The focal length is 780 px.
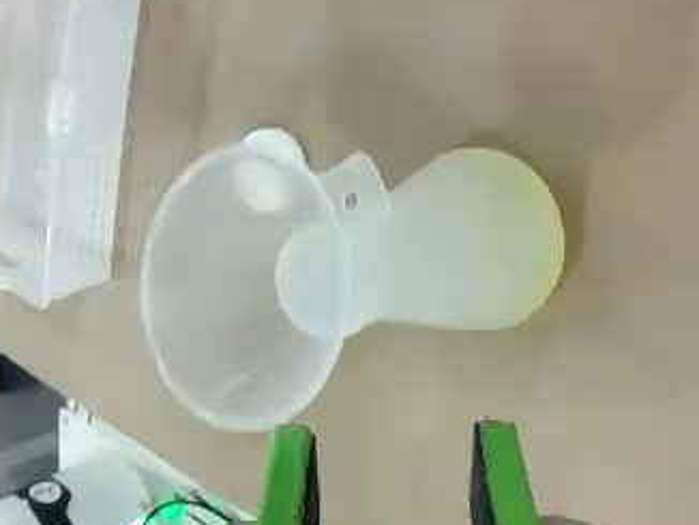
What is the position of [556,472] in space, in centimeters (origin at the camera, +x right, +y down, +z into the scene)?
(12.4, 12.6, 44.2)

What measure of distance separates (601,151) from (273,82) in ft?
0.76

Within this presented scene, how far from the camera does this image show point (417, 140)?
1.531 ft

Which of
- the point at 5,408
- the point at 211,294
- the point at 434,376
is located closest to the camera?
the point at 211,294

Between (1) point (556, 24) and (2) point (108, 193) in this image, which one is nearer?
(1) point (556, 24)

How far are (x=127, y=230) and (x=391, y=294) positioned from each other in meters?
0.37

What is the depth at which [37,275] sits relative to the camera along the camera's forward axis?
0.63 m

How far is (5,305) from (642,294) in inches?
24.88

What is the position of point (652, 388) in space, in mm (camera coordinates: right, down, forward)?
(168, 70, 404)

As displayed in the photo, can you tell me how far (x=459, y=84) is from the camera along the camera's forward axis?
445mm

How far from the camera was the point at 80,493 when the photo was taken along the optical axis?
2.666 feet

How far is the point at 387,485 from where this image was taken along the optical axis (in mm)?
514

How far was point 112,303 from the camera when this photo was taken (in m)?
0.65

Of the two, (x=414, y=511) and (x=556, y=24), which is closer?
(x=556, y=24)

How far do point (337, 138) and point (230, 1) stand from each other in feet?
0.45

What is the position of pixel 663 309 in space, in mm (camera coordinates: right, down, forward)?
(170, 25, 396)

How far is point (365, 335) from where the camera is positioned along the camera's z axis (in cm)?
50.7

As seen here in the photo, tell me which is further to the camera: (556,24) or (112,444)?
(112,444)

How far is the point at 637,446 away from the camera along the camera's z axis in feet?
1.35

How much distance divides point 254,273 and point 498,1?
0.22m

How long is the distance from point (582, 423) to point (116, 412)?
1.385 feet

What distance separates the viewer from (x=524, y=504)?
0.12 meters

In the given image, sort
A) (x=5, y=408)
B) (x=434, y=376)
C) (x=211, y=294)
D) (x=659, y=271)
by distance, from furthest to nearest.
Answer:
(x=5, y=408), (x=434, y=376), (x=659, y=271), (x=211, y=294)
